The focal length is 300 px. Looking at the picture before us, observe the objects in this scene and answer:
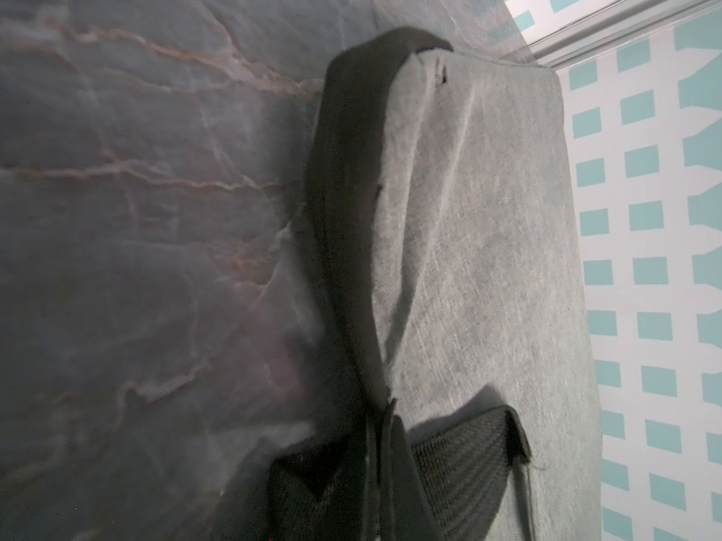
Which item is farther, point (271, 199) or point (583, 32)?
point (583, 32)

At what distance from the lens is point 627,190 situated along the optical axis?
13.96 inches

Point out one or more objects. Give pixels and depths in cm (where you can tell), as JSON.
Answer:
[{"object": "black strip", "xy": [346, 210]}, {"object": "grey bag", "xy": [479, 235], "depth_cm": 13.7}]

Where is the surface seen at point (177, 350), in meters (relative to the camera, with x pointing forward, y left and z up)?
(0.066, 0.038, -0.016)

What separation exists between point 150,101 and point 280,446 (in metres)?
0.08

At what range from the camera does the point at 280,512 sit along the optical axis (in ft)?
0.24

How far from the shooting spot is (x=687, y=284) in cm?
32.2

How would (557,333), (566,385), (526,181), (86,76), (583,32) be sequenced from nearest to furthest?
(86,76) < (526,181) < (557,333) < (566,385) < (583,32)

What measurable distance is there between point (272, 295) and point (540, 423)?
0.21 m

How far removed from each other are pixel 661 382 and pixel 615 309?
0.09 meters

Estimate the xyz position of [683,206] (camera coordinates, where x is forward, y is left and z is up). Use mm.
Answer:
(321, -364, 67)

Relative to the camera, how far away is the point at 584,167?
38.3 cm

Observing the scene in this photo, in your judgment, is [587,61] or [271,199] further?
[587,61]

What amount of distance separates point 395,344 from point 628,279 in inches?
16.04

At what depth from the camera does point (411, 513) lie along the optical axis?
2.40 inches

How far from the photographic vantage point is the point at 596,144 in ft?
1.23

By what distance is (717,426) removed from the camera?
1.017 feet

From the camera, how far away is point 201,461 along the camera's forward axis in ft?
0.22
